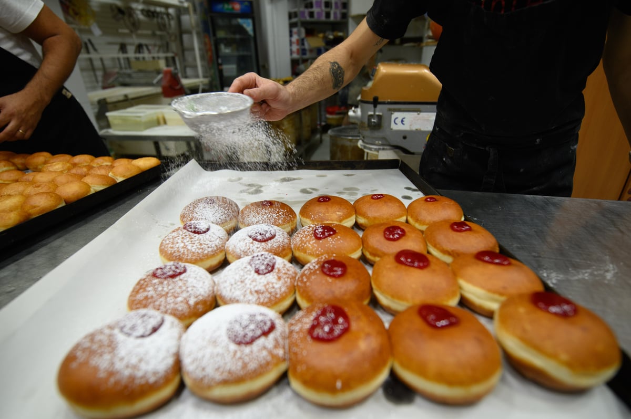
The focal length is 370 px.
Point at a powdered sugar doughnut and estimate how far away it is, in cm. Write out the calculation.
Location: (234, 353)
Opposite edges: (183, 379), (286, 325)
Apparent size = √((286 − 183)² + (379 − 325)²) = 116 px
Real size ≈ 8.4 cm
Depth = focal length × real size / apparent size = 370 × 8.4 / 116 = 26.8 cm
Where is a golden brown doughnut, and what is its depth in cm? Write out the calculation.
Location: (556, 341)
Opposite edges: (496, 312), (617, 369)
Apparent size = √((617 − 496)² + (369 − 312)²) = 134 px
Real size ≈ 9.2 cm
Depth = focal length × real size / apparent size = 370 × 9.2 / 134 = 25.4 cm
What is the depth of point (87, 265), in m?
0.355
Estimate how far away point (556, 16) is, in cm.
38.2
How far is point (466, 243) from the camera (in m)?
0.360
